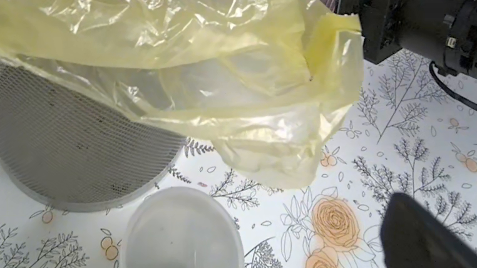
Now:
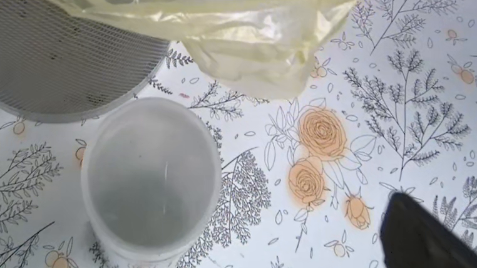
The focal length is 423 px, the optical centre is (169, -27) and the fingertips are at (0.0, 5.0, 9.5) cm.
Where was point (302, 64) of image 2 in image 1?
[310, 157]
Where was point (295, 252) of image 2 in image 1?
out of view
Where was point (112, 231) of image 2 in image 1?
out of view
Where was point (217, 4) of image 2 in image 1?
[240, 109]
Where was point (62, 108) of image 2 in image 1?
[88, 196]
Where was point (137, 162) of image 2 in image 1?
[168, 249]
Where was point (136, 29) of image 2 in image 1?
[173, 129]
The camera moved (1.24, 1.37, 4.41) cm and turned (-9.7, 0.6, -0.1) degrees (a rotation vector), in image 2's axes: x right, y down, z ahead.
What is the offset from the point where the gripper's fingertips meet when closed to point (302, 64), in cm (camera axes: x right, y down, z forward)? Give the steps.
In image 1: (310, 157)
Lens distortion: small, but non-square pixels can throw off triangulation
Depth by eye ~ 15.4 cm
Right of the camera ~ 4.8 cm
Down from the camera ~ 3.1 cm
From the fingertips = (right, down, depth) - fingertips = (4.8, 3.1, 15.4) - (0.0, 5.0, 9.5) = (4.8, -1.9, 5.9) cm
Between the fingers? no
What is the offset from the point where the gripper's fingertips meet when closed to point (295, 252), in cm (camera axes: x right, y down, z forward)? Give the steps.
In image 1: out of view, so can't triangulate
Depth by eye ~ 29.0 cm
Right of the camera ~ 8.6 cm
Down from the camera ~ 18.0 cm
From the fingertips = (right, down, depth) - fingertips = (8.6, 18.0, 29.0) - (0.0, 5.0, 9.5) = (8.6, 13.0, 19.5) cm
Between the fingers? no
